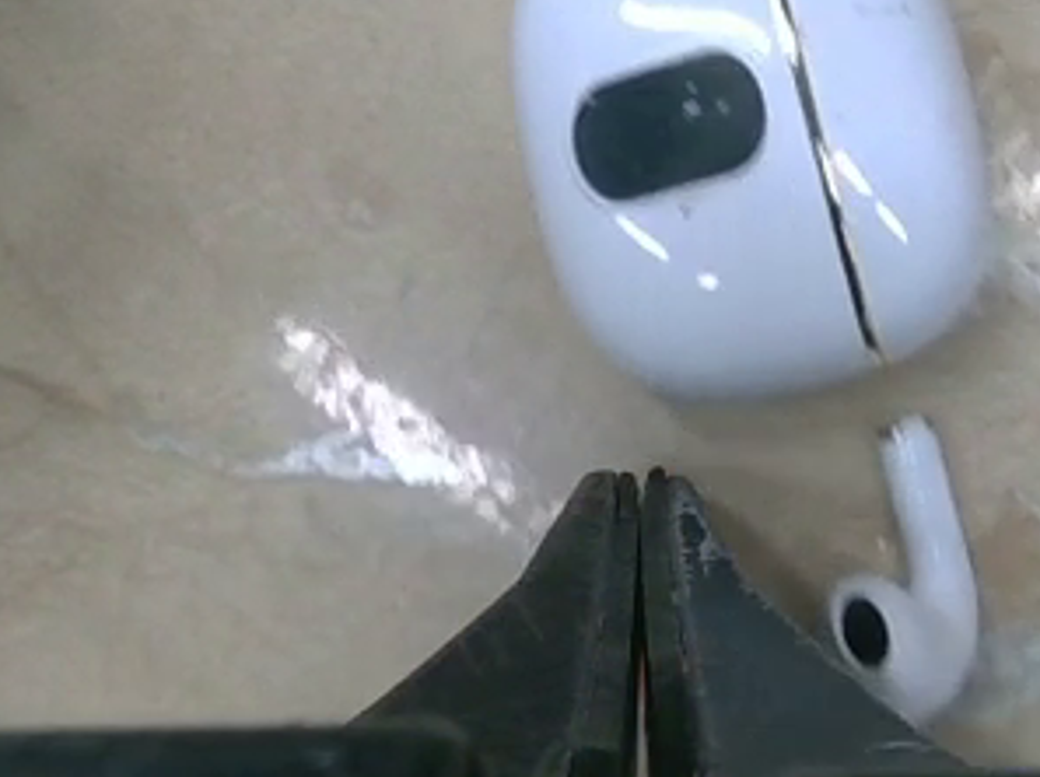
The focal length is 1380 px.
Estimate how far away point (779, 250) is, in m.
0.129
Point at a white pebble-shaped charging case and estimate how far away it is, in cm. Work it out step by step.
Location: (751, 124)
Edges: (536, 200), (963, 65)
Size in pixels = √((963 - 536)² + (200 - 65)²) = 448 px
Physical size ≈ 4.3 cm
Distance from the camera = focal length × physical size / size in pixels = 1380 × 4.3 / 448 = 13.2 cm
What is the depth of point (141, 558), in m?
0.168
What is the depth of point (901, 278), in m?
0.129
